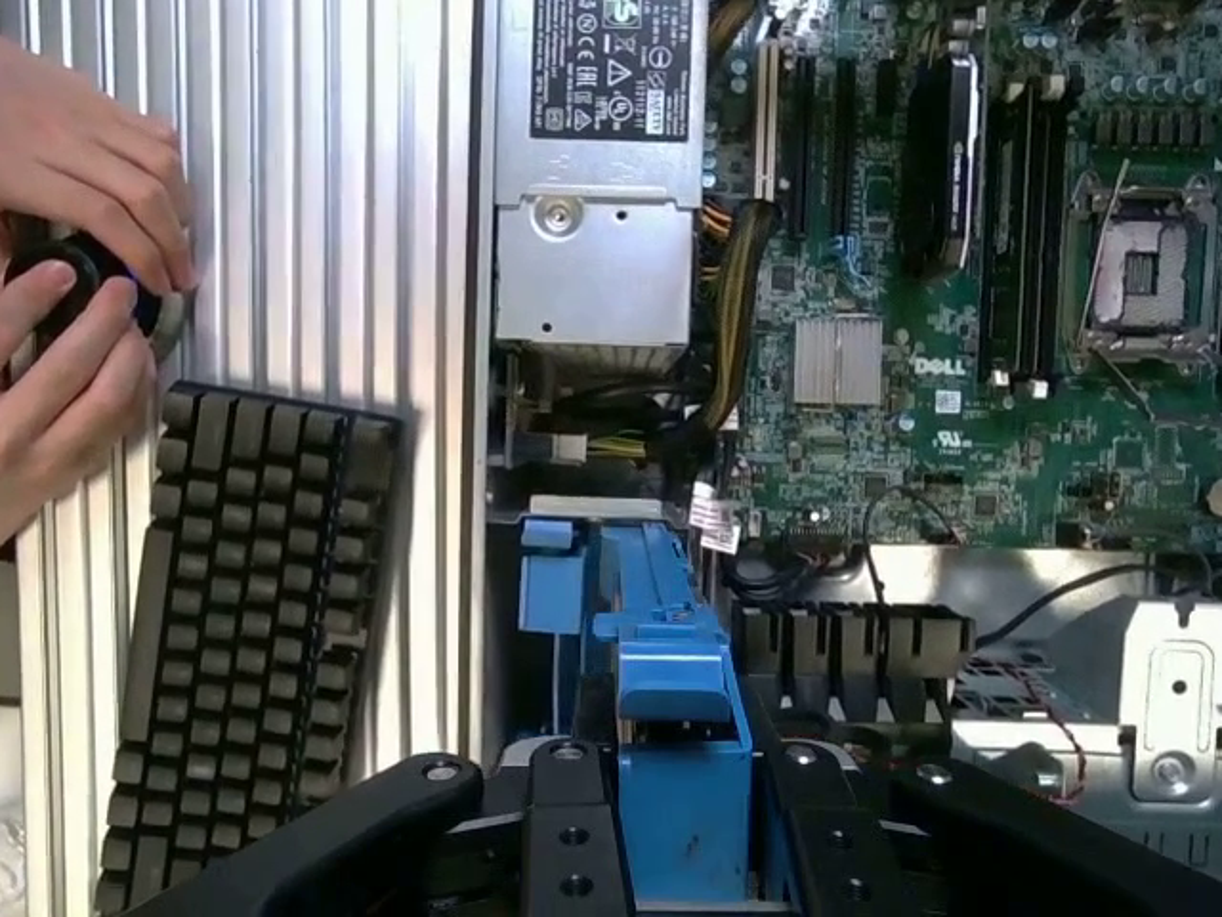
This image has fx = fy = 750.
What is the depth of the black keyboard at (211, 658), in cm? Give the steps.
Actual size: about 12.0 cm
Edge pixels: (131, 647), (360, 679)
Apparent size = sqrt((360 - 131)^2 + (679 - 647)^2) = 231 px
Distance = focal length * actual size / apparent size = 750 * 12.0 / 231 = 39.0 cm
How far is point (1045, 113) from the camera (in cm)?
37.1
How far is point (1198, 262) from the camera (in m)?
0.383
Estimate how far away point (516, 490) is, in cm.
28.6
